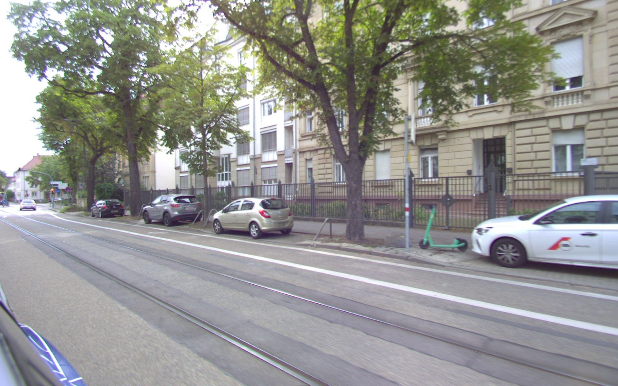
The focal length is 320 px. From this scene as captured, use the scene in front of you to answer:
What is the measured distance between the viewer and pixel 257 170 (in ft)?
94.6

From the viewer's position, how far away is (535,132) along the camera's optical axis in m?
14.7

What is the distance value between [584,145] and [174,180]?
4611 cm

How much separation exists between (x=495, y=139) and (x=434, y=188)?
417cm

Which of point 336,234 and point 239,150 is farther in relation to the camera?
point 239,150

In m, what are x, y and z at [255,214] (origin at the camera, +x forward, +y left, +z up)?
(11.52, 1.74, -0.79)

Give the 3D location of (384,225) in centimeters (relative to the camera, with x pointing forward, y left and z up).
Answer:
(1352, -337, -136)

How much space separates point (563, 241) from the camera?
6.05m

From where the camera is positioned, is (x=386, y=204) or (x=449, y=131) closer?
(x=386, y=204)

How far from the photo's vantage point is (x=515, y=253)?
6.56m

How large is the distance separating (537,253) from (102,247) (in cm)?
1096

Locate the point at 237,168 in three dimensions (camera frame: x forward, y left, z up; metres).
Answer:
(30.99, 6.46, 2.22)

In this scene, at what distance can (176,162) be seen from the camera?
3965cm

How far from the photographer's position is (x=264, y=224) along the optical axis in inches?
448

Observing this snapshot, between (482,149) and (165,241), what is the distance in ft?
55.2

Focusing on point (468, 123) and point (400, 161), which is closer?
point (468, 123)

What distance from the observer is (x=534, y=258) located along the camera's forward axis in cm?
635

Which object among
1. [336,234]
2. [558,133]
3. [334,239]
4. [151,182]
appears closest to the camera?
[334,239]

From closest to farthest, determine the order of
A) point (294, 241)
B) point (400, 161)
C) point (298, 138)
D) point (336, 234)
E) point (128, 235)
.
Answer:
point (294, 241) → point (336, 234) → point (128, 235) → point (400, 161) → point (298, 138)

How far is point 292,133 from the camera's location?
27.3 m

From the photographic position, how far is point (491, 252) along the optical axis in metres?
6.90

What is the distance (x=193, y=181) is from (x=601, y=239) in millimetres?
35984

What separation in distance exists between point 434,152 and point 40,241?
18.6 metres
